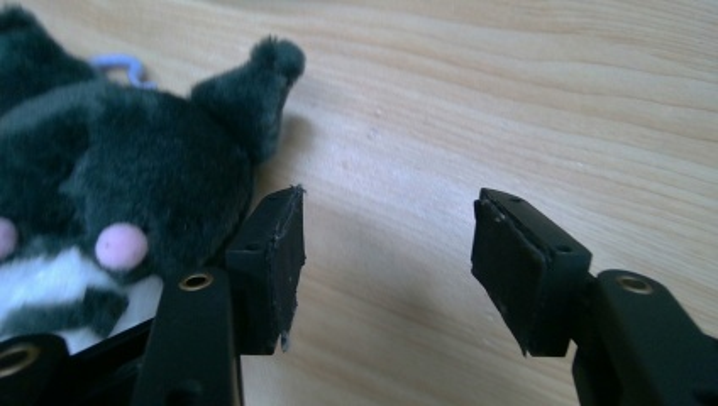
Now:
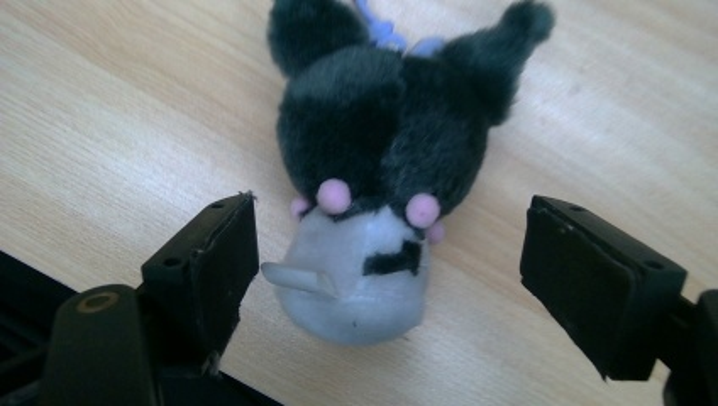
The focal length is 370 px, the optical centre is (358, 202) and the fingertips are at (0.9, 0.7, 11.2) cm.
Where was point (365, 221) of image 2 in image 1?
[30, 266]
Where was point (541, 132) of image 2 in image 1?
[344, 177]
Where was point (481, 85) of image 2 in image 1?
[228, 117]
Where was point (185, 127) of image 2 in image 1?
out of view
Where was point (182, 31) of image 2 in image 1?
out of view
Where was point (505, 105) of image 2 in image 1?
[263, 137]
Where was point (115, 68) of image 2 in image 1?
out of view
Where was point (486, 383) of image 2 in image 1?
out of view
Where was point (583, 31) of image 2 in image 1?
[370, 82]
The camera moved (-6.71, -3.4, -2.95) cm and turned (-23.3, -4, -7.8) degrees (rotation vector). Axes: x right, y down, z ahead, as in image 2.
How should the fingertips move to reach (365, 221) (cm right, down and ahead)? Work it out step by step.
Match in image 1: (30, 266)
Lens distortion: small
With the camera's turn undone = (30, 266) rotated by (23.3, 4, 7.8) degrees = (67, 71)
Shift in x = 67 − 365 = -298 px
Pixels from centre = 67 − 358 = -291 px
Depth = (focal length × move right − pixels from centre × move ahead) / shift = (370 × (-6.71) − (-291) × (-2.95)) / (-298) = (-2482.7 − 858.45) / (-298) = -3341.15 / (-298) = 11.2 cm
Right of the camera = (x − centre x) × depth / focal length = (365 − 358) × 11.2 / 370 = 0.2 cm
Down from the camera = (y − centre y) × depth / focal length = (221 − 202) × 11.2 / 370 = 0.6 cm
Offset = (right, down, depth) − fingertips = (0.2, 0.6, 11.2) − (0.9, 0.7, 11.2) = (-0.7, -0.1, 0.0) cm
Would the fingertips close on that exact spot? yes
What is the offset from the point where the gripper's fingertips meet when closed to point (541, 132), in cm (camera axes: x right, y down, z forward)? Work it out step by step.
Match in image 1: (344, 177)
Lens distortion: small
With the camera's turn undone = (344, 177) rotated by (23.3, 4, 7.8) degrees = (385, 12)
Shift in x = 385 − 541 = -156 px
Pixels from centre = 385 − 358 = 27 px
Depth = (focal length × move right − pixels from centre × move ahead) / shift = (370 × (-6.71) − 27 × (-2.95)) / (-156) = (-2482.7 − (-79.65)) / (-156) = -2403.05 / (-156) = 15.4 cm
Right of the camera = (x − centre x) × depth / focal length = (541 − 358) × 15.4 / 370 = 7.6 cm
Down from the camera = (y − centre y) × depth / focal length = (132 − 202) × 15.4 / 370 = -2.9 cm
Offset = (right, down, depth) − fingertips = (7.6, -2.9, 15.4) − (0.9, 0.7, 11.2) = (6.7, -3.6, 4.2) cm
Would the fingertips close on that exact spot? no
